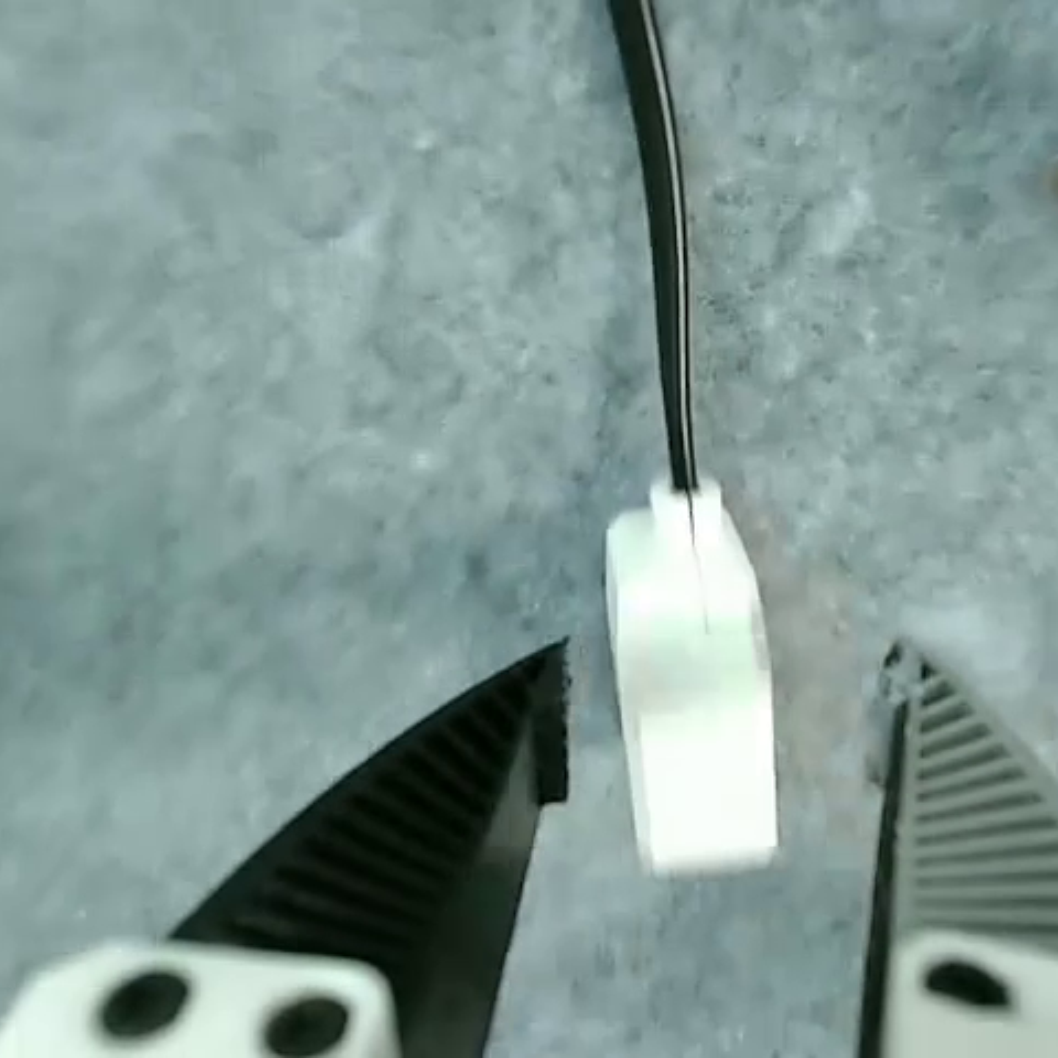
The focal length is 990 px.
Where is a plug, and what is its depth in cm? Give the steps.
Location: (682, 583)
Opposite edges: (618, 686), (769, 666)
Size in pixels = √((769 − 618)² + (686 − 666)²) = 152 px
Physical size ≈ 2.0 cm
Distance from the camera = focal length × physical size / size in pixels = 990 × 2.0 / 152 = 13.0 cm
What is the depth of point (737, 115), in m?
0.119
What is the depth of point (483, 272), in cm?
12.7
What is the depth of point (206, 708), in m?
0.161
